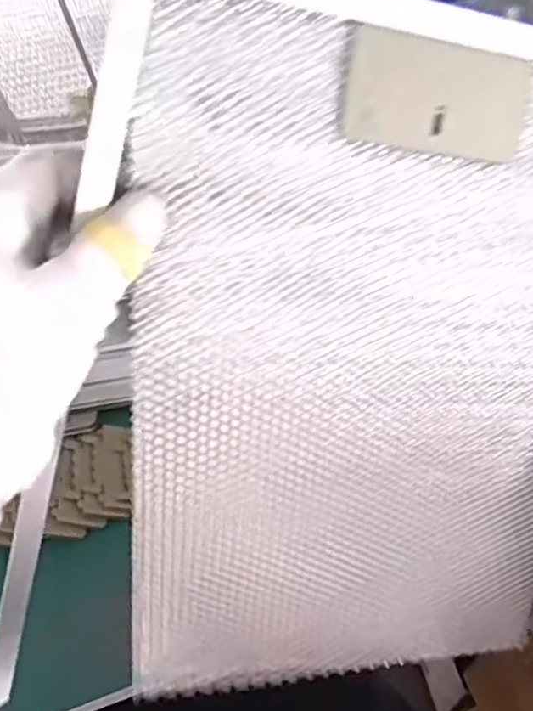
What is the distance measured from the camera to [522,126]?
0.317m

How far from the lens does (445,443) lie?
35.5 centimetres

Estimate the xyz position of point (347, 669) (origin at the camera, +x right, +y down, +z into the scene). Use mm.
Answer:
(49, 190, 373)

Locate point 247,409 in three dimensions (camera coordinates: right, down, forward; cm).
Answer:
(-0.8, 2.7, 31.6)

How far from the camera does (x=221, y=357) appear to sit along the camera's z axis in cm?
30.6

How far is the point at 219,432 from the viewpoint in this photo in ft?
1.030

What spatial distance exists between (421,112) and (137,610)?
0.272 m

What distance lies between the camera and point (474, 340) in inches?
13.39

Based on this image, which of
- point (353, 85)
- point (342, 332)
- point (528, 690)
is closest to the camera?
point (353, 85)

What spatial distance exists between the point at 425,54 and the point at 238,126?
8.2cm

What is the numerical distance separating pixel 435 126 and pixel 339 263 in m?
0.071

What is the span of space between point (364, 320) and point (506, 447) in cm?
12.2

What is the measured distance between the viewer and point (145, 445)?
0.304 metres

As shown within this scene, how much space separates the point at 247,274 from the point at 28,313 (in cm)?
10.2

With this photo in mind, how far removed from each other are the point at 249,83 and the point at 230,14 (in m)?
0.023

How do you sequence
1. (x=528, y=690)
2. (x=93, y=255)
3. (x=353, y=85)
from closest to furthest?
1. (x=93, y=255)
2. (x=353, y=85)
3. (x=528, y=690)

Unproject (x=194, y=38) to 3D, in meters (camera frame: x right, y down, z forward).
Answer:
(-0.025, -0.113, 0.270)

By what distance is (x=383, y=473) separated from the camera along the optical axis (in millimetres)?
349

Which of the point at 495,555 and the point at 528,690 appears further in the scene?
the point at 528,690

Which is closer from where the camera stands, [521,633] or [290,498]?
[290,498]

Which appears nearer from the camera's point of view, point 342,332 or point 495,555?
point 342,332

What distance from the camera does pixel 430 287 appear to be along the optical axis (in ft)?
1.068

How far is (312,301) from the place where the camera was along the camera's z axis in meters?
0.312
